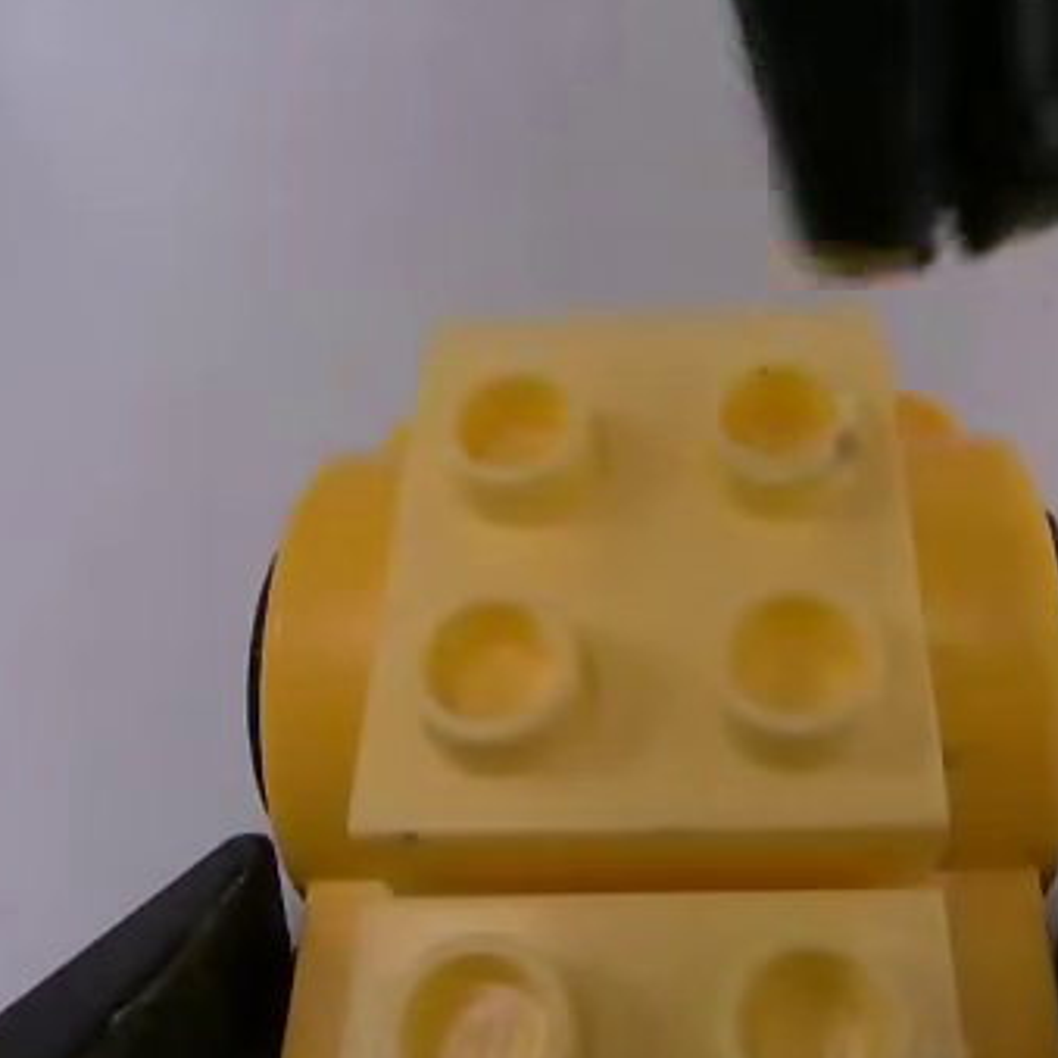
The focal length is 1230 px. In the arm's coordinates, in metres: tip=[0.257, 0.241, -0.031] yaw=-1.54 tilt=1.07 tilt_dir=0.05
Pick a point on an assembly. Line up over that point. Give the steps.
Assembly: at (635, 769)
Where the gripper would land: (680, 903)
Offset right in the picture ~ -0.001 m
Offset up in the picture ~ -0.002 m
Picture right, in the arm's axes = (cos(yaw), sin(yaw)) = (cos(-1.54), sin(-1.54)) = (0.031, -1.000)
Picture up, in the arm's axes = (-sin(yaw), cos(yaw)) = (1.000, 0.031)
Move = offset right * picture right + offset up * picture up = -0.001 * (0.031, -1.000) + (-0.002) * (1.000, 0.031) = (-0.002, 0.001) m
Goal = tip + move = (0.257, 0.241) + (-0.002, 0.001) = (0.255, 0.242) m
Distance to move = sqrt((-0.002)**2 + 0.001**2) = 0.002 m
Lined up to begin with (within 0.02 m)? 0.002 < 0.02, so yes
